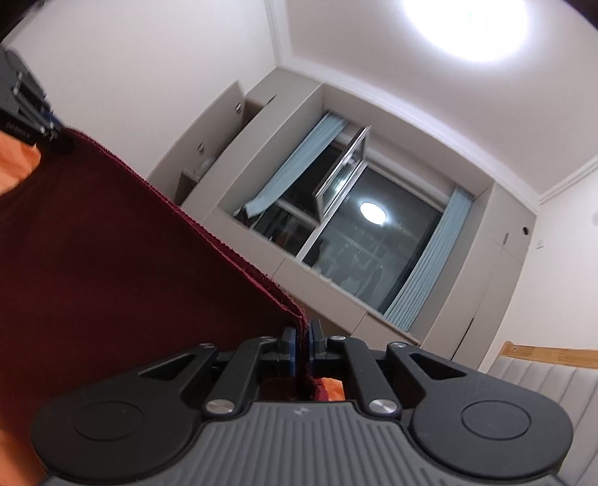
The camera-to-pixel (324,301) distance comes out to 1.82 meters.
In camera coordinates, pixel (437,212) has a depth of 2.69 meters.
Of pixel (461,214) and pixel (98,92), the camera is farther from pixel (461,214).
